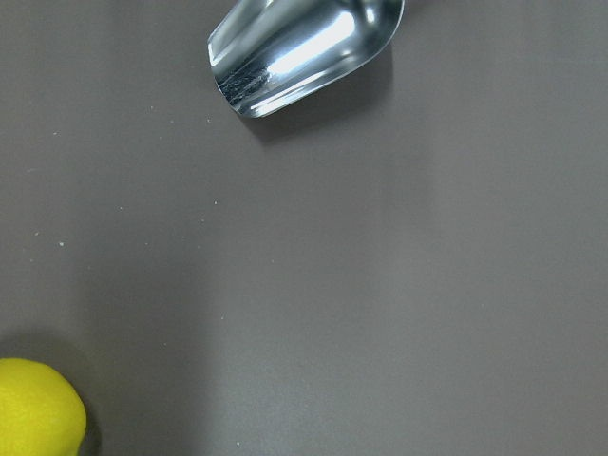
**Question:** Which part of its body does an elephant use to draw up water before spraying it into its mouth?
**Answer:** An elephant uses its trunk to draw up water.

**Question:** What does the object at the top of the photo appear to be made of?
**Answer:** It appears to be made of shiny, polished metal.

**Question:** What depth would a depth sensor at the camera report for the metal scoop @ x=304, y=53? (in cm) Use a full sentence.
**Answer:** The distance from the camera to the metal scoop @ x=304, y=53 comes out to 31.5cm.

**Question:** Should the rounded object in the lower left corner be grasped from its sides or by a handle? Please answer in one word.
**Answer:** Sides

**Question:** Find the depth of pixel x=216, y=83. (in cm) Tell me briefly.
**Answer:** The range from the camera to pixel x=216, y=83 is 32.6cm.

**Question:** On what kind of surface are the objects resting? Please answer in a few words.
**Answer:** On a plain grey surface

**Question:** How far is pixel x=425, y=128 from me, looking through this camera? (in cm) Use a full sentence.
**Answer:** As far as I can tell, pixel x=425, y=128 is 34.1cm from the camera.

